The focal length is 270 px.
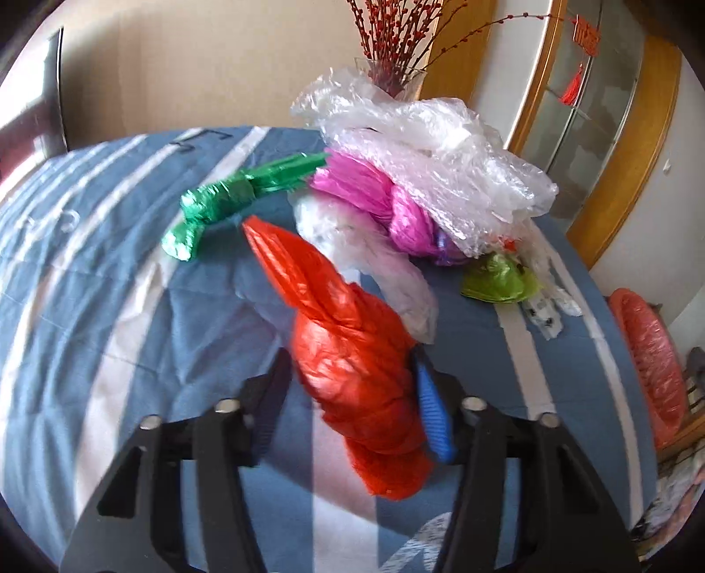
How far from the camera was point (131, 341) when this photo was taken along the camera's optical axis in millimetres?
121

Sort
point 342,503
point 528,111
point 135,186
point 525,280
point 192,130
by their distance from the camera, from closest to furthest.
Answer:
point 342,503, point 525,280, point 135,186, point 192,130, point 528,111

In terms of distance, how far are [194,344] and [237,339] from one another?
1.03 inches

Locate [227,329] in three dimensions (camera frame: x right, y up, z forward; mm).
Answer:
(-70, -24, 142)

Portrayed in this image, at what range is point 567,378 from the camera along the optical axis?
6.06 inches

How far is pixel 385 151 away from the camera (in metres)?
0.161

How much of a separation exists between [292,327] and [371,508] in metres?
0.106

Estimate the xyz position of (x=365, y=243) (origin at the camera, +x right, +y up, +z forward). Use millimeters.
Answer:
(10, 29, 176)

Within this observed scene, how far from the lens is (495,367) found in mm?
155

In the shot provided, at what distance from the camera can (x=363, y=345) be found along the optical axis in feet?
0.328

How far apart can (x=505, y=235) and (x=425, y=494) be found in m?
0.153

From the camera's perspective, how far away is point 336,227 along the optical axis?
172 millimetres

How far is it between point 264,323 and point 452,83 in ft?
2.753

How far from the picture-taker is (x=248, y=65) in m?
0.548

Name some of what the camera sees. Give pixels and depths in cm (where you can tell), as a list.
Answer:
- knotted red plastic bag (348,353): 9.8 cm
- pink bag (375,199): 18.1 cm
- green bag (220,203): 16.5 cm
- light green wrapper (498,278): 18.4 cm
- blue striped tablecloth (110,309)

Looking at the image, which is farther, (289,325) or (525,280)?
(525,280)

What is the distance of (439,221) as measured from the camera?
0.140 metres

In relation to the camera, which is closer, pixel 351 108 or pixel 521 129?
pixel 351 108
